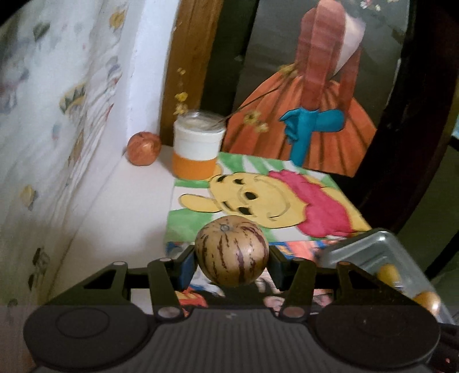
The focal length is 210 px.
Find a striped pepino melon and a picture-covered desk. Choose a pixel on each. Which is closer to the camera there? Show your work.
Striped pepino melon: pixel (232, 251), depth ≈ 11.7 cm
Picture-covered desk: pixel (121, 201), depth ≈ 27.9 cm
Depths: 11.7 < 27.9
Closer to the camera: striped pepino melon
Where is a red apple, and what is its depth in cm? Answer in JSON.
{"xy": [144, 148], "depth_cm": 33.9}
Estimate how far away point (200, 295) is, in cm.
20.0
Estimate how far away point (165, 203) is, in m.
0.302
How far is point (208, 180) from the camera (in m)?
0.380
